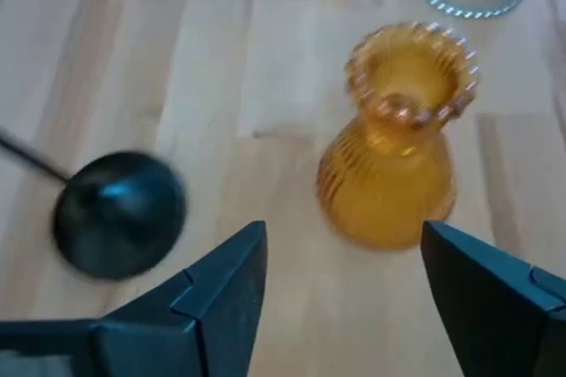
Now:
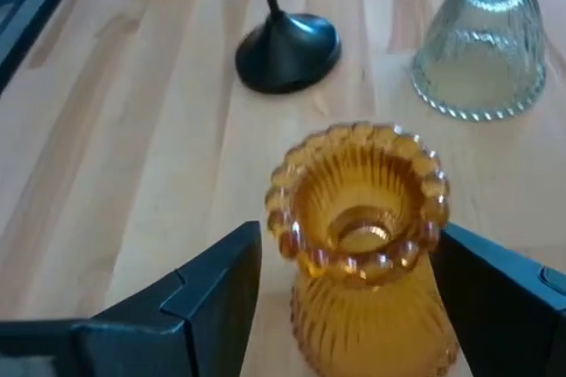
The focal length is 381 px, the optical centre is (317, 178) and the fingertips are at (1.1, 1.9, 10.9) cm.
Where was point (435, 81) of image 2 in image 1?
out of view
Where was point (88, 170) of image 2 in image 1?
[124, 37]
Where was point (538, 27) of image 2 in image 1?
out of view
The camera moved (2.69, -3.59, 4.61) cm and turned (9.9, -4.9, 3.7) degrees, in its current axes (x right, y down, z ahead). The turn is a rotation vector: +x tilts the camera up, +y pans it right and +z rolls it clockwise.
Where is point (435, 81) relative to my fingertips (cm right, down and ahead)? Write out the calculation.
In image 1: out of view, so can't triangulate
Estimated depth ~ 20.2 cm
Right of the camera = (x - centre x) * depth / focal length = (435 - 317) * 20.2 / 381 = 6.3 cm
Down from the camera = (y - centre y) * depth / focal length = (81 - 178) * 20.2 / 381 = -5.1 cm
From the fingertips = (right, down, depth) - fingertips = (6.3, -5.1, 20.2) - (1.1, 1.9, 10.9) = (5.2, -7.0, 9.3) cm
Between the fingers? no
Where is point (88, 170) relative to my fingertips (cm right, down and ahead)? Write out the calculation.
In image 1: (124, 37)
Lens distortion: small
Corrected for the turn = (124, 37) rotated by (-9.9, 4.9, -3.7) degrees = (165, 122)
Parallax in x = 165 - 88 = 77 px
Pixels from centre = 165 - 317 = -152 px
Depth = (focal length * move right - pixels from centre * move ahead) / parallax = (381 * 2.69 - (-152) * 4.61) / 77 = (1024.89 - (-700.72)) / 77 = 1725.61 / 77 = 22.4 cm
Right of the camera ~ -13.7 cm
Down from the camera ~ -0.5 cm
From the fingertips = (right, down, depth) - fingertips = (-13.7, -0.5, 22.4) - (1.1, 1.9, 10.9) = (-14.8, -2.4, 11.5) cm
Between the fingers? no
